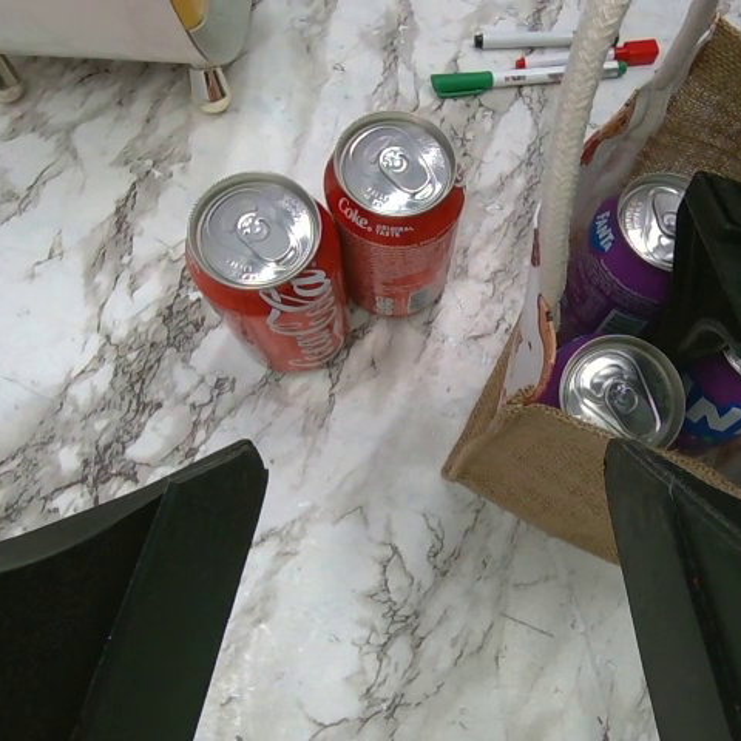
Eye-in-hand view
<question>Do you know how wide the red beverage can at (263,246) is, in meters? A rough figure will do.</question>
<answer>0.06 m</answer>
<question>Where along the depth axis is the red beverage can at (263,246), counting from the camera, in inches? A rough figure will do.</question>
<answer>10 in</answer>
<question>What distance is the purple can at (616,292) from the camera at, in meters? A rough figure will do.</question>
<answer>0.27 m</answer>
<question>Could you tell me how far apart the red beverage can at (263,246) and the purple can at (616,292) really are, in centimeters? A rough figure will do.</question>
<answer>15 cm</answer>
